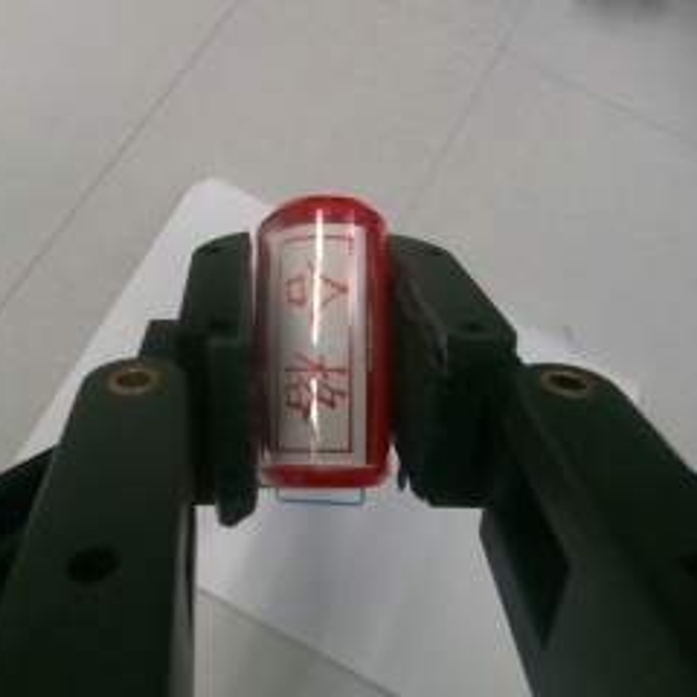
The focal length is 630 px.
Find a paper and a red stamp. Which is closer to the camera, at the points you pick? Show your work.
Paper: pixel (413, 582), depth ≈ 16.6 cm
Red stamp: pixel (318, 349), depth ≈ 10.1 cm
Comparison: 10.1 < 16.6
Closer to the camera: red stamp
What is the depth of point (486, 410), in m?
0.085
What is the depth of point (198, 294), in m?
0.095
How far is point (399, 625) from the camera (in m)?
0.162
